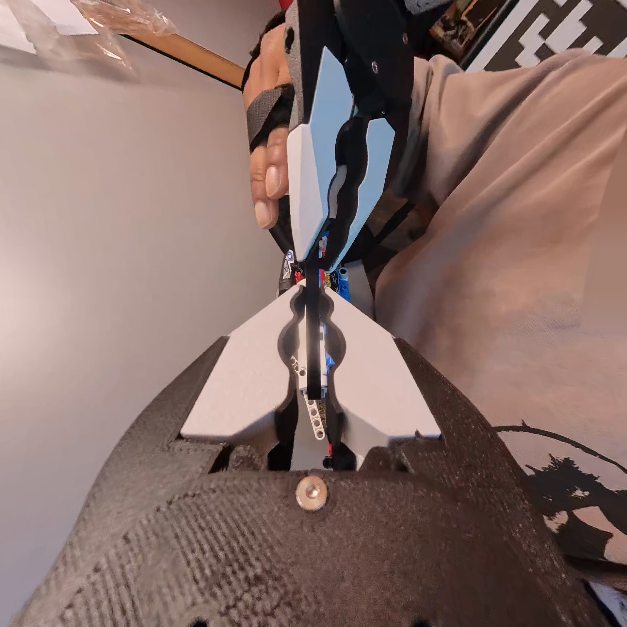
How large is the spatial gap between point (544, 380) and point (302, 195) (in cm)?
24.5

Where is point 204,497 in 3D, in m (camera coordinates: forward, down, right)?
(0.049, 0.035, -0.020)

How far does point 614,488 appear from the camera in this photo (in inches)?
7.34

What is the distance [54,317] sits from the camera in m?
0.211

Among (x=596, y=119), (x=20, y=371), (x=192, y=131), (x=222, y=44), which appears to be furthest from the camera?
(x=222, y=44)

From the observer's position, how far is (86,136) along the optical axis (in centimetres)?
30.1

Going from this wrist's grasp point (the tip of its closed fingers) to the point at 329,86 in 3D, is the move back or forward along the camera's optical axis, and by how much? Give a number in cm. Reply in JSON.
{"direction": "back", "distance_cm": 2.2}

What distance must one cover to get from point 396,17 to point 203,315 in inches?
10.39

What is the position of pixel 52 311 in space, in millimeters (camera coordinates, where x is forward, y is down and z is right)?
(213, -2, -211)

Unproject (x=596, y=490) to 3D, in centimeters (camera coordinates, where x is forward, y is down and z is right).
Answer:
(19.3, 13.0, 20.7)

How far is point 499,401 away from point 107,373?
33.8cm

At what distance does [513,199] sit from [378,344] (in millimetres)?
293

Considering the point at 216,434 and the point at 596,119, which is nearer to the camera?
the point at 216,434

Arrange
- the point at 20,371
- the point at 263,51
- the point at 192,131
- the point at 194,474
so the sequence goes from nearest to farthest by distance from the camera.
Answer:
the point at 194,474 → the point at 263,51 → the point at 20,371 → the point at 192,131

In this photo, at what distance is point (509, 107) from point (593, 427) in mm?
345

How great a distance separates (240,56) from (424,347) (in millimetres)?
618

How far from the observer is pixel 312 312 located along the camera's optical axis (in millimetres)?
147

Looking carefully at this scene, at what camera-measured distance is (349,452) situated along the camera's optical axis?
196 mm

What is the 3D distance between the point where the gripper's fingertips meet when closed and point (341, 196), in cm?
6.0

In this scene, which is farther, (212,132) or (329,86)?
(212,132)

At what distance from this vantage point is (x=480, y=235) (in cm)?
29.0

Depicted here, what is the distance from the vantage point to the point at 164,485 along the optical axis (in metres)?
0.055

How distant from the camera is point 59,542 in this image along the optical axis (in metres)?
0.162

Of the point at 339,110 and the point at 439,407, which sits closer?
the point at 439,407

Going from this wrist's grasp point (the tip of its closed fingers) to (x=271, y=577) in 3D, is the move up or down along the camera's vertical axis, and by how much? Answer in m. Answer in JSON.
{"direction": "down", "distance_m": 0.055}

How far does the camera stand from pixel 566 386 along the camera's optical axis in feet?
0.684

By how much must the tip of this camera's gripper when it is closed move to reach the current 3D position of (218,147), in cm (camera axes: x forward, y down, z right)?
(24.4, -23.6, -14.4)
